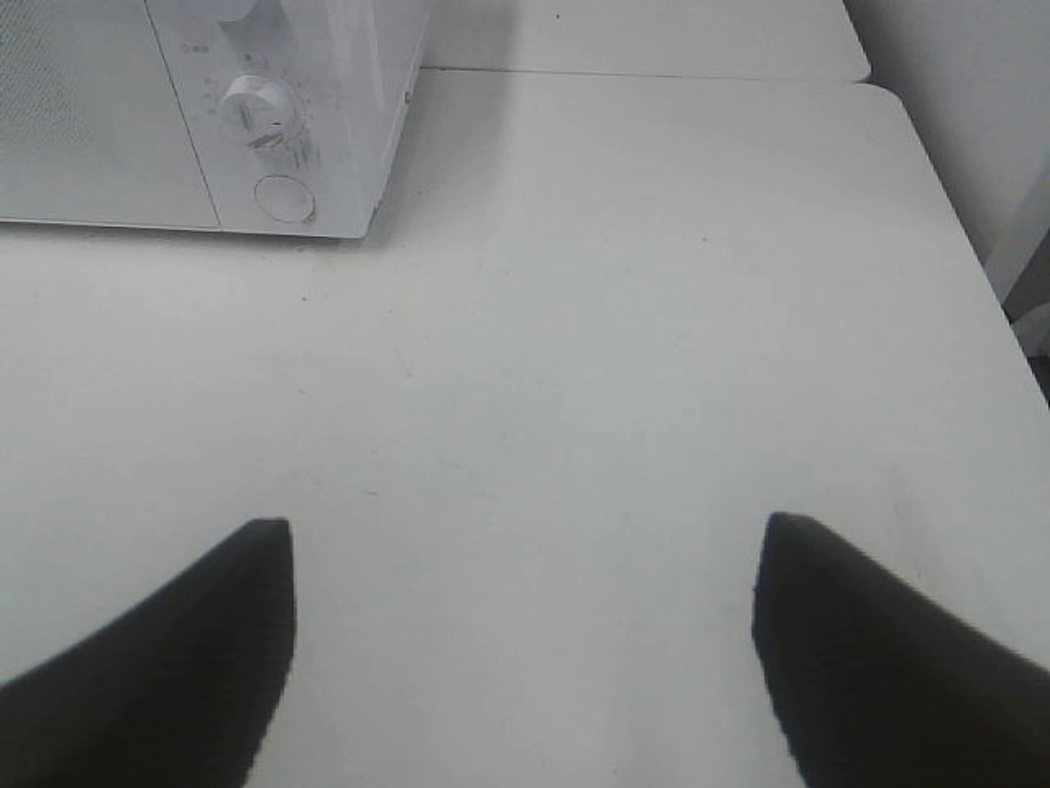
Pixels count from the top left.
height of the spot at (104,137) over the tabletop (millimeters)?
84 mm.
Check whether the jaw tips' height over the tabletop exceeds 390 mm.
No.
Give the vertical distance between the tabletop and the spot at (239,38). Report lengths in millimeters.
148 mm.
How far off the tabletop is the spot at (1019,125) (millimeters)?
55 mm.
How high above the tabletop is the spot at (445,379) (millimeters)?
0 mm.
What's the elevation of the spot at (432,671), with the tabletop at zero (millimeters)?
0 mm.
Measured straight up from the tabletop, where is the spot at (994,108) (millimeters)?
47 mm.
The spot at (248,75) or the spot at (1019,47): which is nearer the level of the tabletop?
The spot at (1019,47).
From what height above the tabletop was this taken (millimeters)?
356 mm.
